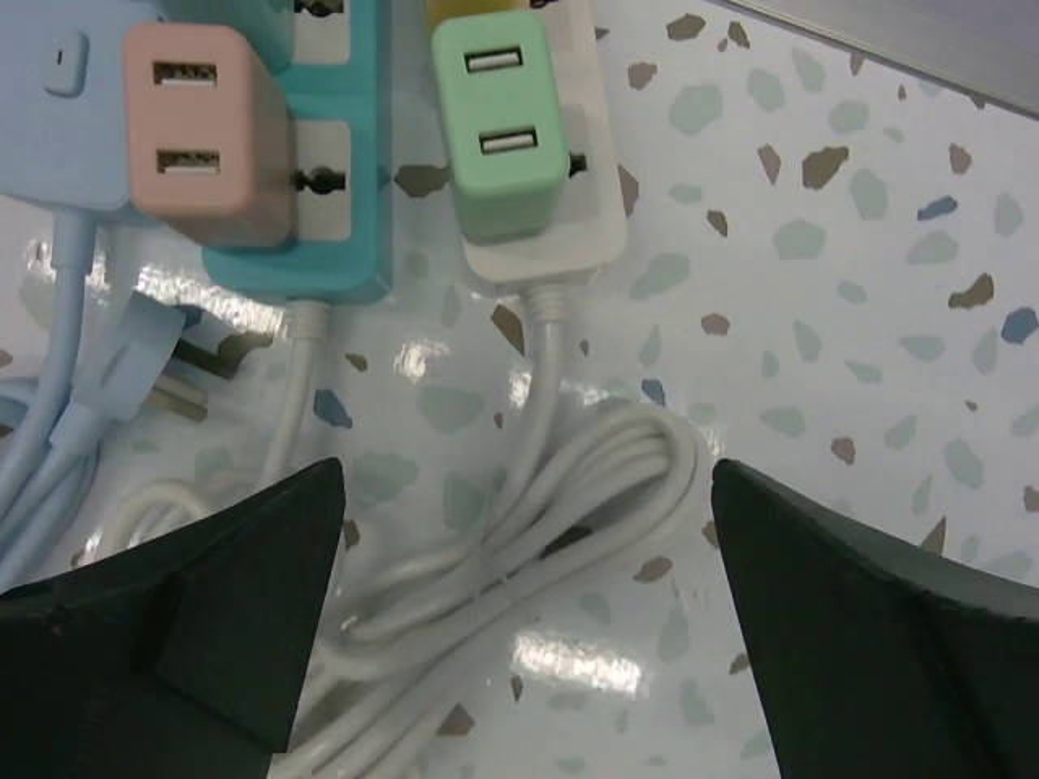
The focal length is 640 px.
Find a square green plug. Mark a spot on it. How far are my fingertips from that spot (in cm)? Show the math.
Where the fingertips would meet: at (526, 476), depth ≈ 14.9 cm
Square green plug: at (492, 57), depth ≈ 13.8 cm
Forward = object depth - fingertip depth = 13.8 - 14.9 = -1.1 cm
Right of the fingertips ≈ -0.7 cm
Down from the fingertips ≈ -9.2 cm
Distance = √(forward² + right² + down²) = √((-1.1)² + (-0.7)² + (-9.2)²) = 9.3 cm
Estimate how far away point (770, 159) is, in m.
0.223
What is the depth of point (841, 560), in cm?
8.8
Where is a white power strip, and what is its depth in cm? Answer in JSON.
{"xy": [586, 236], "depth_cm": 18.7}
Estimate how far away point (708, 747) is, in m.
0.228
